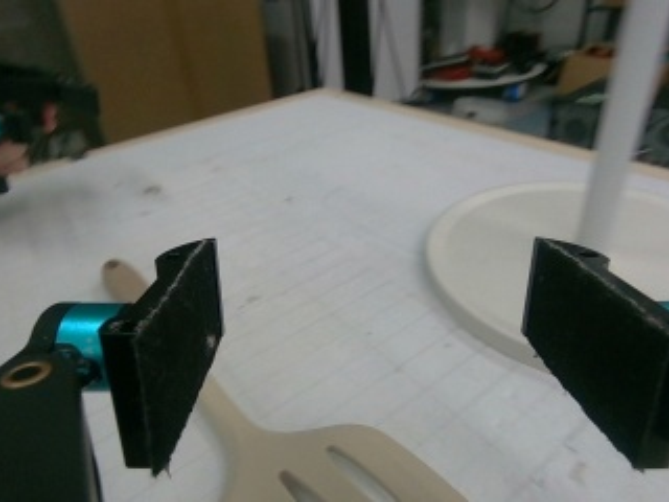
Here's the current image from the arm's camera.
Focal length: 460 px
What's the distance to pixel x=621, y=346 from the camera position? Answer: The camera is 0.072 metres from pixel x=621, y=346.
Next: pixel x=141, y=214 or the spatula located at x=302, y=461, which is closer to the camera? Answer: Looks like the spatula located at x=302, y=461.
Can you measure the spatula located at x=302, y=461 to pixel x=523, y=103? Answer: Around 3.012 metres.
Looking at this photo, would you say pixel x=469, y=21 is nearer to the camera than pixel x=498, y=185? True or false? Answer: False.
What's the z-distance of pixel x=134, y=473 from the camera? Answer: About 0.200 metres from the camera.
